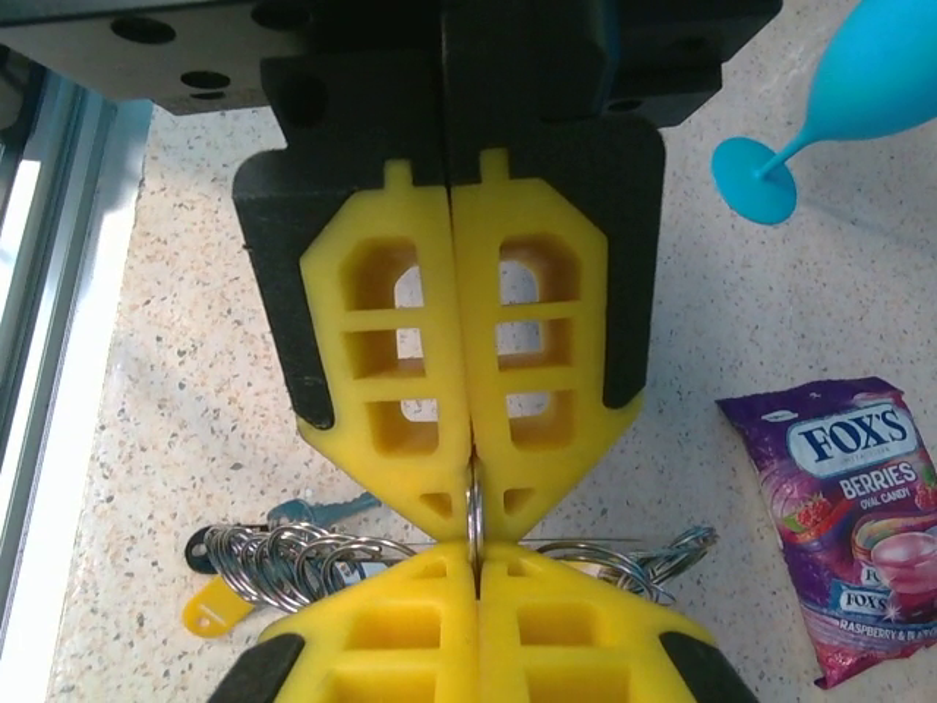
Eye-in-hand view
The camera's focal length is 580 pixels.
Prompt: In this photo, is the gripper on the right or the left side of the yellow tag at <213, 607>? Format: JSON
Response: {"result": "right"}

Prompt: Compared with the blue key at <315, 511>, is the gripper farther left? Format: JSON
Response: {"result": false}

